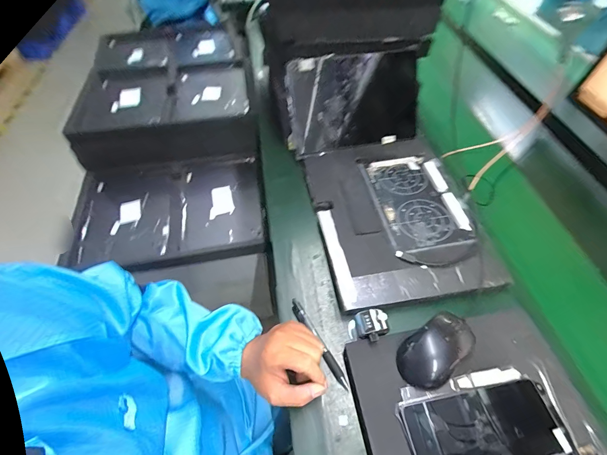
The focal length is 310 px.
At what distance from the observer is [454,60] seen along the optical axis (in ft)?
2.40

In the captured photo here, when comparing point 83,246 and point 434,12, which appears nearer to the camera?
point 434,12

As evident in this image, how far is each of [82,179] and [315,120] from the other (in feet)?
1.86

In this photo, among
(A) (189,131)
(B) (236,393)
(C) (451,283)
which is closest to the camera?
(C) (451,283)

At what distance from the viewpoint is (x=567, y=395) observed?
380mm

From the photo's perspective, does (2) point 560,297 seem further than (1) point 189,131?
No

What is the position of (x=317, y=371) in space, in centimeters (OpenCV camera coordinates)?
(1.7, 16.9, 36.5)

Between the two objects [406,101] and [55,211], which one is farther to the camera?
[55,211]

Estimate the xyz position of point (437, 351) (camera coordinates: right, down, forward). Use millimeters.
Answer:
(167, 155, 388)

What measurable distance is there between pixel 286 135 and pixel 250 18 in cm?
62.6

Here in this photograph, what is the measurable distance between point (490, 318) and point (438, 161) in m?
0.31

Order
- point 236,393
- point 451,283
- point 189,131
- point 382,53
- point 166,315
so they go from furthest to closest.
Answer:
1. point 189,131
2. point 382,53
3. point 236,393
4. point 451,283
5. point 166,315

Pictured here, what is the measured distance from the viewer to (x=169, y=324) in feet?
1.35

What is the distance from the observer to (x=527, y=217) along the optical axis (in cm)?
53.6

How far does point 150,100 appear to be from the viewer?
766 millimetres

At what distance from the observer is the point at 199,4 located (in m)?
1.11

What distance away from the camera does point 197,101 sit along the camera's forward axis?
0.79 meters

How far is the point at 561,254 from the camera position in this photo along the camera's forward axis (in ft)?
1.73

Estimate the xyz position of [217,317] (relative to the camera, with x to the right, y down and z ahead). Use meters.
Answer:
(-0.120, 0.126, 0.435)

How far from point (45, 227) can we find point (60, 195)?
112mm

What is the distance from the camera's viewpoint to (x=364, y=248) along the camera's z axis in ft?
1.66

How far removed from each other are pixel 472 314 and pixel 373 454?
228 mm

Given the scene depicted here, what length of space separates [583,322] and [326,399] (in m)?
0.44
